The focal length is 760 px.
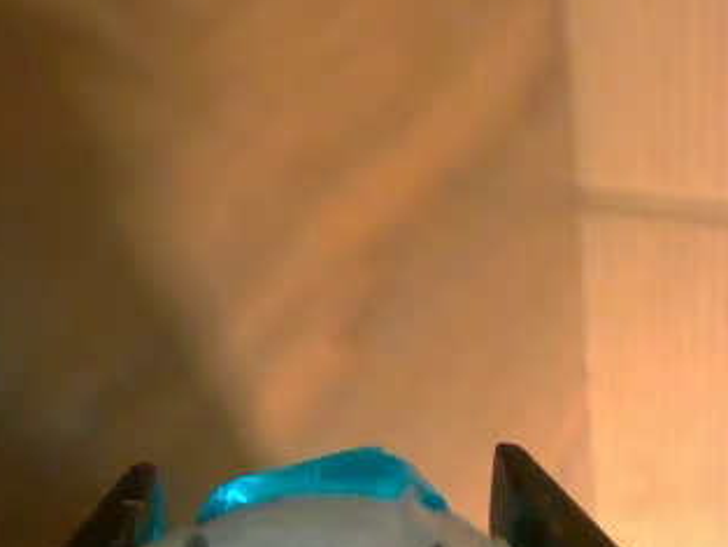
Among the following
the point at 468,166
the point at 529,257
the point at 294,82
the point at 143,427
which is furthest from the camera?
the point at 529,257

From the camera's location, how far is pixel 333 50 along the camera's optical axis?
0.173m

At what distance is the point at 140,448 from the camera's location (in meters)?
0.141

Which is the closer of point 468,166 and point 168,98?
point 168,98

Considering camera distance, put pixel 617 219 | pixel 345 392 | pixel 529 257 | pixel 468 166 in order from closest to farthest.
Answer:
pixel 345 392 < pixel 468 166 < pixel 529 257 < pixel 617 219

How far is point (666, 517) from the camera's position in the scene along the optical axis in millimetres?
424

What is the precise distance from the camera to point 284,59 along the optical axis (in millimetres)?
159

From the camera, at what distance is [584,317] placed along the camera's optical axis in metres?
0.373

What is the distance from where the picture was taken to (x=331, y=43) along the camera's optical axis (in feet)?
0.563

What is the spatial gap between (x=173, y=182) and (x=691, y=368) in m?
0.303

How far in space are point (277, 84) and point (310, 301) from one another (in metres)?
0.052

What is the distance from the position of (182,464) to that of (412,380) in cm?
9.6

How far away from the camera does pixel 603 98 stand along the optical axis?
1.022 feet

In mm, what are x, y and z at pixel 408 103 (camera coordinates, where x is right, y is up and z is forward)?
(12, 46, 204)

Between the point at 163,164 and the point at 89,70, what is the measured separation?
22mm

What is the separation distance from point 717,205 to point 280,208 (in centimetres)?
22.4

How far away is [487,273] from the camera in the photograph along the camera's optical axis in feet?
0.881

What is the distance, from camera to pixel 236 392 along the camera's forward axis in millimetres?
162

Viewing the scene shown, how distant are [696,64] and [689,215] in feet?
0.214

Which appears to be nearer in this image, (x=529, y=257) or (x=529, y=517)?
(x=529, y=517)

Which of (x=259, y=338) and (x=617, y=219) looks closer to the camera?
(x=259, y=338)

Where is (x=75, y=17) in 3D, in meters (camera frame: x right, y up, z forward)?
(-0.045, 0.040, 0.114)

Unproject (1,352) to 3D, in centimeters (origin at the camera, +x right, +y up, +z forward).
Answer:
(-5.6, -1.2, 11.2)
